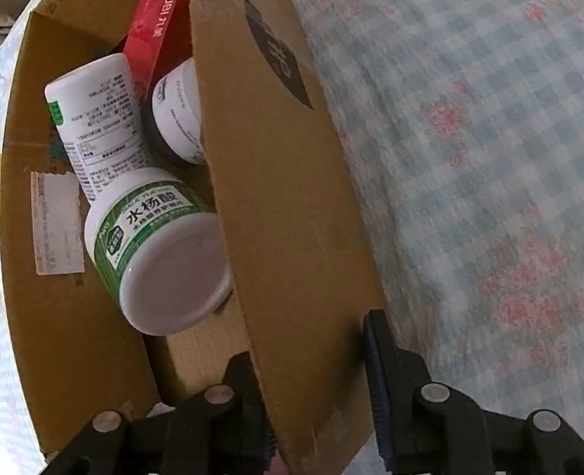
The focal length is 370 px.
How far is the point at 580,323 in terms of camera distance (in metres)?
0.138

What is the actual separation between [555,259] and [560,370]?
57 mm

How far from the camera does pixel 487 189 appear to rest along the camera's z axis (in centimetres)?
16.6

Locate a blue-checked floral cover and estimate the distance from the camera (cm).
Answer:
(564, 120), 14.8 cm

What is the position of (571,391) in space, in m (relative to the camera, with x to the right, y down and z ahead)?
(0.138, 0.079, 0.135)

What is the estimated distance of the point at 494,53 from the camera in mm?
168

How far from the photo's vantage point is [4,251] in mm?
191

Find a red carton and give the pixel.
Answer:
(158,23)

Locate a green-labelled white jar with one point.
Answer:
(158, 253)

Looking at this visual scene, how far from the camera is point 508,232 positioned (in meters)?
0.160

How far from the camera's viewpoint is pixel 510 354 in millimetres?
153

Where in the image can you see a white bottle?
[104, 126]

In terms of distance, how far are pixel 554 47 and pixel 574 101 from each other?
3.6cm

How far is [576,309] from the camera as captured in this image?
13.9 cm

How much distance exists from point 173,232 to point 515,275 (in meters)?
0.164

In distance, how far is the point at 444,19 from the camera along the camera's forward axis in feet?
0.597

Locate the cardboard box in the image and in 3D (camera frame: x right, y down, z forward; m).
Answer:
(279,205), at (-0.004, -0.011, 0.123)

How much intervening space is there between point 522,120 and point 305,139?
0.115m

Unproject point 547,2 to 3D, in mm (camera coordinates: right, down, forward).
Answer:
(153, -144, 152)

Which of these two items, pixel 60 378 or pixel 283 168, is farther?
pixel 60 378
